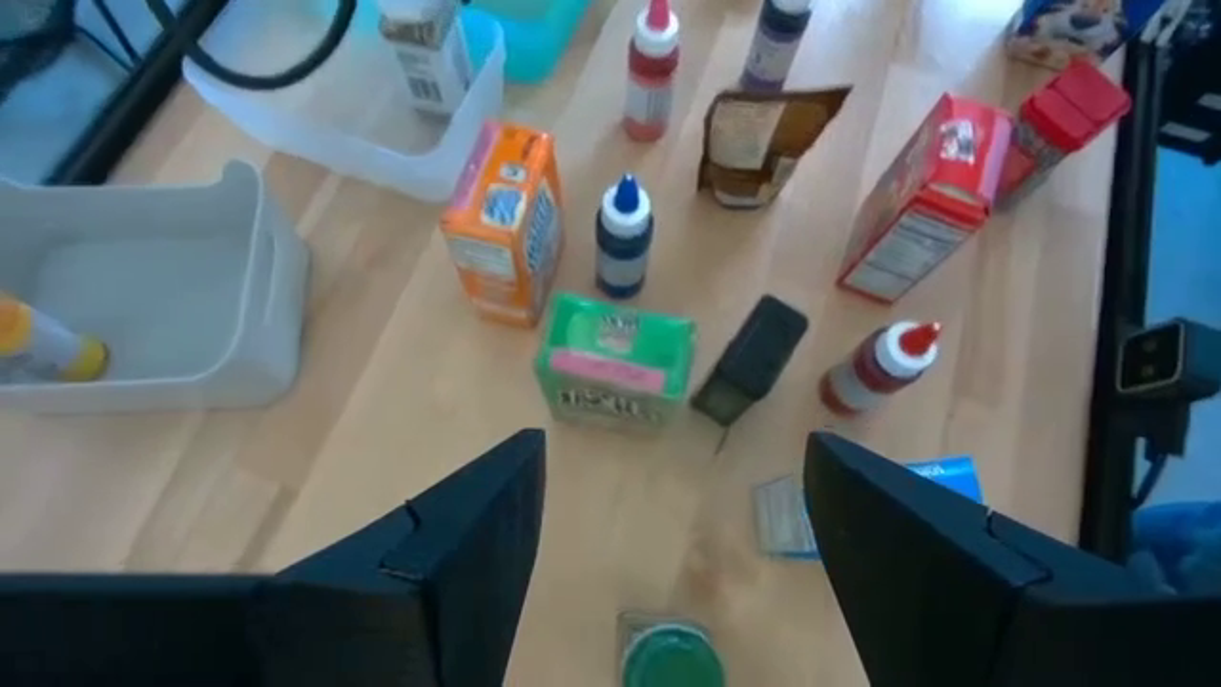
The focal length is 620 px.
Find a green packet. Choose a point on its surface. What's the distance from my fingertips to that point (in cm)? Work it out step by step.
Where the fingertips would meet: pixel (673, 457), depth ~ 11.0 cm
Green packet: pixel (617, 352), depth ~ 28.6 cm
Forward = object depth - fingertip depth = 28.6 - 11.0 = 17.6 cm
Right of the fingertips ~ -1.0 cm
Down from the fingertips ~ -1.8 cm
Straight-line distance = sqrt(forward**2 + right**2 + down**2) = sqrt(17.6**2 + (-1.0)**2 + (-1.8)**2) = 17.7 cm
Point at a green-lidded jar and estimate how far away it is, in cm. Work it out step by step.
Position in the image: (672, 659)
Edges: (622, 649), (714, 649)
Apparent size = 714 - 622 = 92 px
Physical size ~ 3.9 cm
Depth = focal length * physical size / apparent size = 620 * 3.9 / 92 = 26.3 cm
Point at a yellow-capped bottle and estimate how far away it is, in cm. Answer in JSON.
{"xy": [48, 352], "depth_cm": 35.8}
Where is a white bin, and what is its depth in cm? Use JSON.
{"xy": [163, 266], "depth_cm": 42.3}
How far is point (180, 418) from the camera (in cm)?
39.4
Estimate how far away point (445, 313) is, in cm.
42.4
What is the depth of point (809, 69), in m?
0.504
